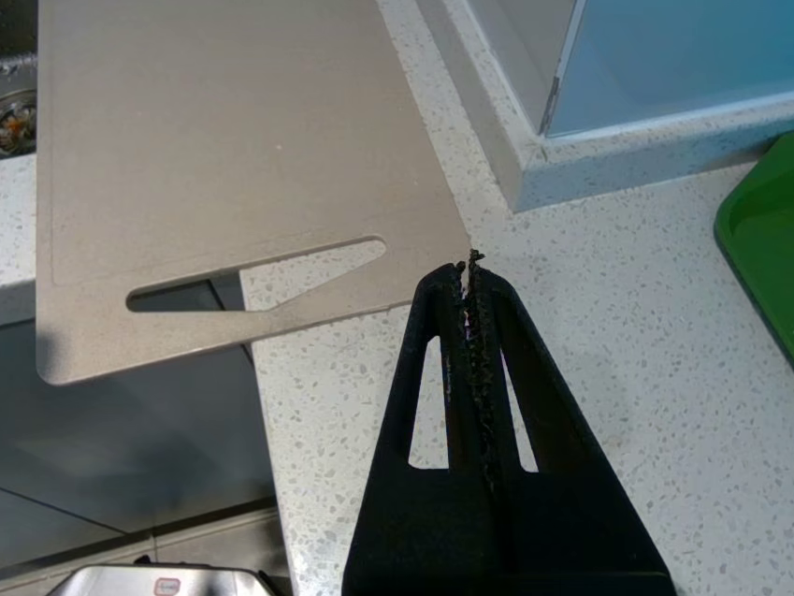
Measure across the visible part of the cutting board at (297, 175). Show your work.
True size: about 26.1 cm
Edge pixels: (38, 175), (443, 175)
Size in the image = 443 - 38 = 405 px
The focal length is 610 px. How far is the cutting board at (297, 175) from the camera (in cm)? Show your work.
Distance = focal length * true size / size in the image = 610 * 26.1 / 405 = 39.3 cm
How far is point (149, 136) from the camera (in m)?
0.401
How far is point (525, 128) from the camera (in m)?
0.345
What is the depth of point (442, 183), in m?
0.384
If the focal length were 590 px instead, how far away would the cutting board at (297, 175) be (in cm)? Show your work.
Distance = focal length * true size / size in the image = 590 * 26.1 / 405 = 38.0 cm
